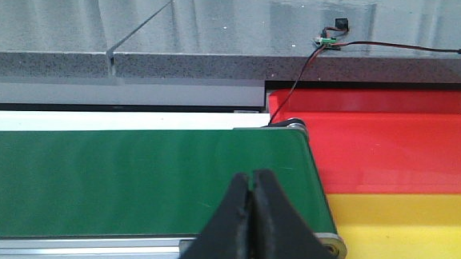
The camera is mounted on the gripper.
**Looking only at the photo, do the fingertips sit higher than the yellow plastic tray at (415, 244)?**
yes

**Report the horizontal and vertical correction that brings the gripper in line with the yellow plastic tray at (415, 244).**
right: 14 cm, down: 18 cm

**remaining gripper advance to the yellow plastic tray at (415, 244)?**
19 cm

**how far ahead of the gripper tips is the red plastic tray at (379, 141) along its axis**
37 cm

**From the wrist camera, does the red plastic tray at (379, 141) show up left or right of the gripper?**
right

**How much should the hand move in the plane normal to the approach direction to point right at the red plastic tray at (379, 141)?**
right: 16 cm, down: 17 cm

